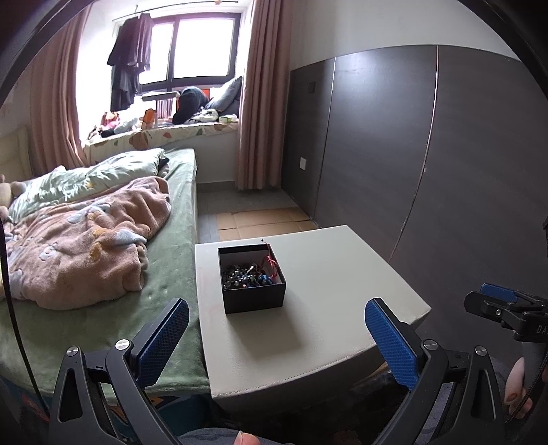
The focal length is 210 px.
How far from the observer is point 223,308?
1.143 ft

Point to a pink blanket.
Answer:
(86,250)

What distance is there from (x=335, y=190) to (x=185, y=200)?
0.876 m

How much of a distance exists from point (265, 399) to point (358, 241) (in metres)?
0.456

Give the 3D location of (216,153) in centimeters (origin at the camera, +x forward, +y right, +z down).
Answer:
(173.5, -53.4, -75.6)

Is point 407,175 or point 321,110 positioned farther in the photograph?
point 321,110

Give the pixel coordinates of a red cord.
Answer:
[271, 262]

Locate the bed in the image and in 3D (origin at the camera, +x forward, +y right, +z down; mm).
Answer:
[171, 274], at (403, -219, 76)

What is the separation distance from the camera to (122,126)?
1.572 meters

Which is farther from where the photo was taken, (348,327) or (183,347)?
(348,327)

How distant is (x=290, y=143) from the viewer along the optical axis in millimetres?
1740

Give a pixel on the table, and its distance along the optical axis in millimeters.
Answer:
[329,329], 327 millimeters

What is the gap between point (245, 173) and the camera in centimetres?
177.6

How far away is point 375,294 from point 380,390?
0.498 metres

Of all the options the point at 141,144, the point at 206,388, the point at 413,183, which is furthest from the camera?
the point at 141,144

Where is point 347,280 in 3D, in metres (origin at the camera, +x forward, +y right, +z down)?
(0.431, 0.154, 0.091)

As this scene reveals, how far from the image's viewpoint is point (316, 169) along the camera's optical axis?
140.0cm

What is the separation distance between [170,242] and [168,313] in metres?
0.459

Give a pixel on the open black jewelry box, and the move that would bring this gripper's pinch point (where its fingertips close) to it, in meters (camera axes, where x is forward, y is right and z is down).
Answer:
(252, 277), offset (0.241, -0.041, 0.036)

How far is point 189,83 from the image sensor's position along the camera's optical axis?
1.947 meters

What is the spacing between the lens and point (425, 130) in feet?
1.885

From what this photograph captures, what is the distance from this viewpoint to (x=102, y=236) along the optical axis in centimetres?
33.2
